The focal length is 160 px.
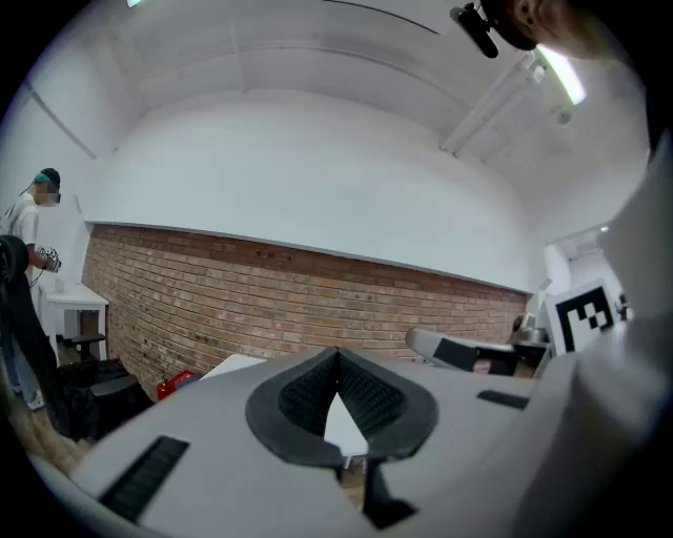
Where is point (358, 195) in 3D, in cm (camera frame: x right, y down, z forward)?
(13.7, -47.1, 95.6)

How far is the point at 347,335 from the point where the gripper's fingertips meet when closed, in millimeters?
903

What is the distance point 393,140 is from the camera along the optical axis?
1148 mm

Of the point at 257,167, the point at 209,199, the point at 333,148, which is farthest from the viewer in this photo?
the point at 333,148

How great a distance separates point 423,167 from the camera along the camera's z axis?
3.758 feet

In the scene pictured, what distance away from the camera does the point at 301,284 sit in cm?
94.4

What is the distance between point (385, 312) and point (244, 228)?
100.5 cm

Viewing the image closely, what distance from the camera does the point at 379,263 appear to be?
1062 millimetres

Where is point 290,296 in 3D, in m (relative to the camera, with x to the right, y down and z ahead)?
(-0.273, 0.165, 0.919)

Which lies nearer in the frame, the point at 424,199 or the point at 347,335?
the point at 347,335

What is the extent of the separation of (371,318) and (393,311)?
16.8 cm

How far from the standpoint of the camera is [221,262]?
874 mm

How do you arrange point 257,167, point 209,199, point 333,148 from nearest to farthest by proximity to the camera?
point 209,199 < point 257,167 < point 333,148

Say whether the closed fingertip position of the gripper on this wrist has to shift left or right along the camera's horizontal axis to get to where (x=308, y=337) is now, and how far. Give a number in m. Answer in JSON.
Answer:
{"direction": "left", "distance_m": 0.174}

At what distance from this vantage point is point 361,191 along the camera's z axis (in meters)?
0.967

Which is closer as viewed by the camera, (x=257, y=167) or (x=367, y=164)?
(x=257, y=167)

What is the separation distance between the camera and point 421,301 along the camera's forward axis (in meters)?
1.074

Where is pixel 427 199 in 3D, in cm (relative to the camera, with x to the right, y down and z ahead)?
(70.4, -54.6, 107.5)

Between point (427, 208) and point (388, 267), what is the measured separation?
54.9 cm

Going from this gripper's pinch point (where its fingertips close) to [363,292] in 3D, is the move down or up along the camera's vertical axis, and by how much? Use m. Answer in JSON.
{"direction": "down", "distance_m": 0.097}

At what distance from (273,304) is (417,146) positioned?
1.830 m

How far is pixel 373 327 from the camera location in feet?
3.202

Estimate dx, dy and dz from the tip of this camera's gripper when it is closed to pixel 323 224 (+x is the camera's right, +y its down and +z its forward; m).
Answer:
(-0.083, -0.311, 0.772)

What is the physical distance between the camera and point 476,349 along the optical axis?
0.089 meters

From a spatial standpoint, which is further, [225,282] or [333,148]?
[333,148]

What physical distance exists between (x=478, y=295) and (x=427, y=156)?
1.425 m

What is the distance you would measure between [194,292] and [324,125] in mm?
1579
